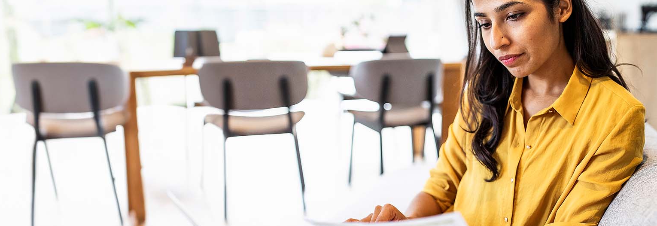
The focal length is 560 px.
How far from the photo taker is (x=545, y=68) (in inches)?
40.3

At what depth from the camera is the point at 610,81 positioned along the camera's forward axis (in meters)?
0.99

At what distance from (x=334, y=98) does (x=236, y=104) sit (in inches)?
170

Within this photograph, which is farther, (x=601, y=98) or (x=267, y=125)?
(x=267, y=125)

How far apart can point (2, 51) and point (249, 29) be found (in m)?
2.56

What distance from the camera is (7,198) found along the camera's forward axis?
276 centimetres

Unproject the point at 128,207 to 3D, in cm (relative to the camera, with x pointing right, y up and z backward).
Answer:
(-96, -45, -258)

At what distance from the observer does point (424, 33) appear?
6969mm

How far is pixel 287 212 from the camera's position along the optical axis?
2.64 metres

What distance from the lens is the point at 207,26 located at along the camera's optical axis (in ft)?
19.7

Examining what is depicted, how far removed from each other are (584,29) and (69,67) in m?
1.91

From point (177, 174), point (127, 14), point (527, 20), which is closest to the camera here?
point (527, 20)

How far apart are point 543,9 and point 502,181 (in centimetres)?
31

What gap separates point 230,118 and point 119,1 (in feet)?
12.1

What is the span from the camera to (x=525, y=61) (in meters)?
0.95

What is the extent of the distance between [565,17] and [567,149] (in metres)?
0.21

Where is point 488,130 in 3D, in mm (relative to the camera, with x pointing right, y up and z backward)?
(295, -34, -1103)

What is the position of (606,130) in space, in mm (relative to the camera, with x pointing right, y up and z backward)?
(422, -28, -927)

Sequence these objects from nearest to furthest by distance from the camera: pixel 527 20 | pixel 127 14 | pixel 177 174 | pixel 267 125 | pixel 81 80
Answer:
pixel 527 20, pixel 81 80, pixel 267 125, pixel 177 174, pixel 127 14

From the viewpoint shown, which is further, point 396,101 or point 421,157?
point 421,157

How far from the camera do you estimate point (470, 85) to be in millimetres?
1167

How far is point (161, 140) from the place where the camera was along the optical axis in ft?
14.4

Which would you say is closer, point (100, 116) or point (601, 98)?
point (601, 98)
